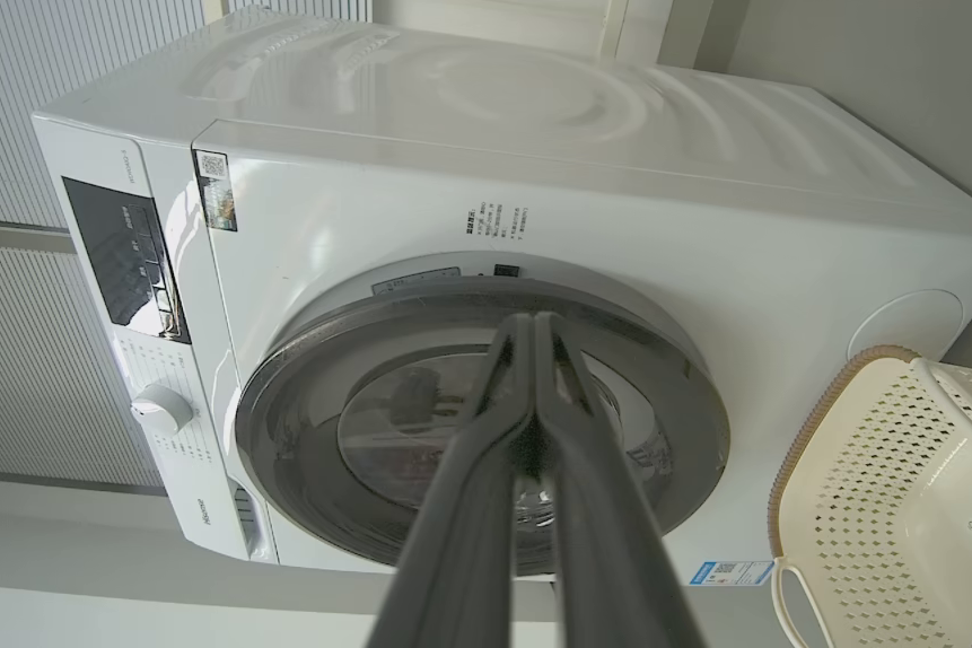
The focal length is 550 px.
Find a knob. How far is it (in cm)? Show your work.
Position in the image: (158, 406)
Edges: (141, 390), (179, 428)
Apparent size = √((179 - 141)² + (428 - 390)²) = 54 px
True size ≈ 5.4 cm
Distance from the camera = focal length · true size / apparent size = 550 · 5.4 / 54 = 55.0 cm
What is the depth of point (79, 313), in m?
1.648
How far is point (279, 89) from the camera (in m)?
0.524
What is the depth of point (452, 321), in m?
0.446
